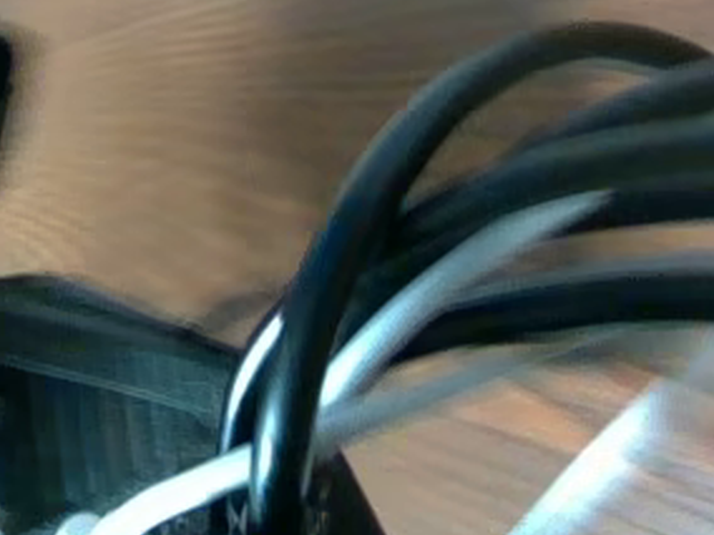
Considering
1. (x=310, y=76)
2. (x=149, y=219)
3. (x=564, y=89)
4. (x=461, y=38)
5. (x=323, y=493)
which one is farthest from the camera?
(x=149, y=219)

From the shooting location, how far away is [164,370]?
0.145 m

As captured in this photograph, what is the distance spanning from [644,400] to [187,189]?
0.228 metres

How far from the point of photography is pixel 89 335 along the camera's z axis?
14.7cm

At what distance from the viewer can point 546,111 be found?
21.2cm

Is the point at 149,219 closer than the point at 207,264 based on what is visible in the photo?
No

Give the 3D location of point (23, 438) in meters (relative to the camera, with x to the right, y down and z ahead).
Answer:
(-0.066, 0.034, 0.156)

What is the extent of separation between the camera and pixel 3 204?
0.600 metres

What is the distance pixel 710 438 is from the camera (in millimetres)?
171

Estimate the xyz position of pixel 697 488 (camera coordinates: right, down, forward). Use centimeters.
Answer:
(6.6, 4.3, 17.2)

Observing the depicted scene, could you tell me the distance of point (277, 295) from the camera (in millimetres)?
292

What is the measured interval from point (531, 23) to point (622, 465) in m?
0.108

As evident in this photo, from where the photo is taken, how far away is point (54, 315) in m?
0.148

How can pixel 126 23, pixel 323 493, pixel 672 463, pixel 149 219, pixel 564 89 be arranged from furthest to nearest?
pixel 126 23 → pixel 149 219 → pixel 564 89 → pixel 672 463 → pixel 323 493

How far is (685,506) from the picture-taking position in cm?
17.4

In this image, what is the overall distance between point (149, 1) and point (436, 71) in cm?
22.5

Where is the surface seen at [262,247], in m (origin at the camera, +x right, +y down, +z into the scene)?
(-0.036, -0.008, 0.302)

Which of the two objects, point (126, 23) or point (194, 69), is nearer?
point (194, 69)

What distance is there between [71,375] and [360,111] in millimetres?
146

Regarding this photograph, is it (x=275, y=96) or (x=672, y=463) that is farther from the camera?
(x=275, y=96)

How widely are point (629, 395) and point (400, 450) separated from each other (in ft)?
0.244

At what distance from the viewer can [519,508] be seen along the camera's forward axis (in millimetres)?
205
